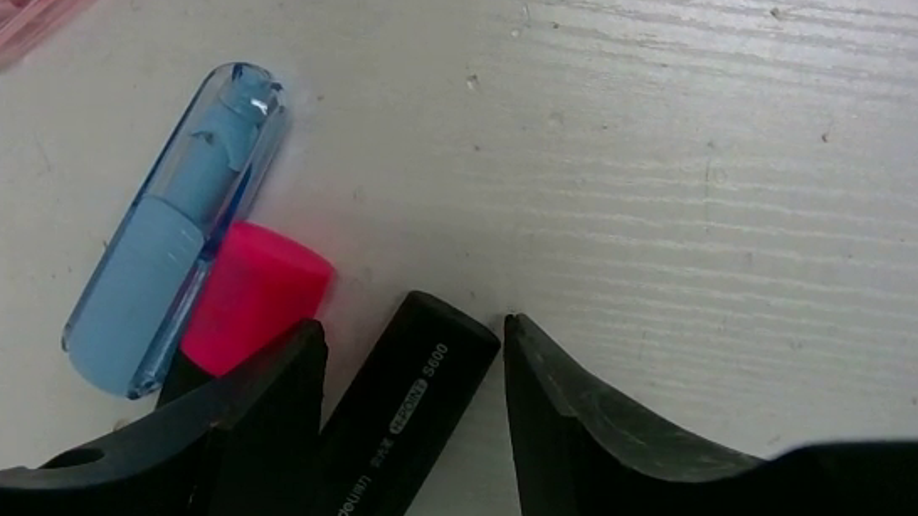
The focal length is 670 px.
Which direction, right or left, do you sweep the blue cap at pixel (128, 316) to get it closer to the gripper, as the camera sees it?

right

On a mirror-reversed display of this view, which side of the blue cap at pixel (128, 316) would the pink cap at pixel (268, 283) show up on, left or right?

left

